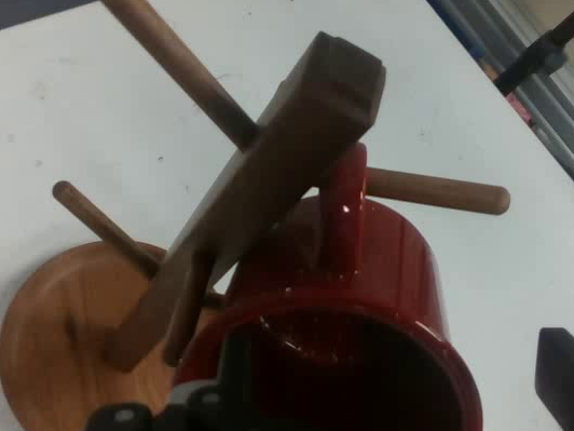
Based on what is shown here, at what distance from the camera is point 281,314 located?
0.959 ft

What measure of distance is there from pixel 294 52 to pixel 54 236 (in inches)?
11.46

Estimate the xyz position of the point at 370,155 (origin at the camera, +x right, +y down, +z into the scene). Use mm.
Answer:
(77, -56, 602)

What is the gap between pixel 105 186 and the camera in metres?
0.481

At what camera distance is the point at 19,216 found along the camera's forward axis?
44.6 cm

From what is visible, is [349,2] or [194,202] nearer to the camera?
[194,202]

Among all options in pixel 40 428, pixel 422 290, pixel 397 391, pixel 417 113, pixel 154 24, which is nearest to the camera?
pixel 154 24

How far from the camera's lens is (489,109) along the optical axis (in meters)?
0.699

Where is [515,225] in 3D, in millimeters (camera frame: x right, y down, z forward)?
(223, 10, 639)

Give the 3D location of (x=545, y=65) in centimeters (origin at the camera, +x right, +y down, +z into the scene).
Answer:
(28.9, -16.8, 73.4)

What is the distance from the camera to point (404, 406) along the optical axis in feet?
0.842

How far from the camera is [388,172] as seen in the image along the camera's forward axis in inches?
8.00

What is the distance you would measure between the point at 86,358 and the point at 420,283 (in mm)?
266

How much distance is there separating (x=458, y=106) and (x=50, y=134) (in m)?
0.407

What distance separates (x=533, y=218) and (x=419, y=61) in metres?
0.201

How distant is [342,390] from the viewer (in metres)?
0.285

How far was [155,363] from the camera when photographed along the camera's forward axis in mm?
428

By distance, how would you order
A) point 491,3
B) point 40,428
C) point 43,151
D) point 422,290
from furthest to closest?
point 491,3 > point 43,151 > point 40,428 > point 422,290

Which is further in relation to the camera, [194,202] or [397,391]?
[194,202]

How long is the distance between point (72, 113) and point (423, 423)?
1.200ft

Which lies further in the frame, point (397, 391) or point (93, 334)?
point (93, 334)

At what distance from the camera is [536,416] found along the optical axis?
21.63 inches

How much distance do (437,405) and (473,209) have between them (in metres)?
0.077
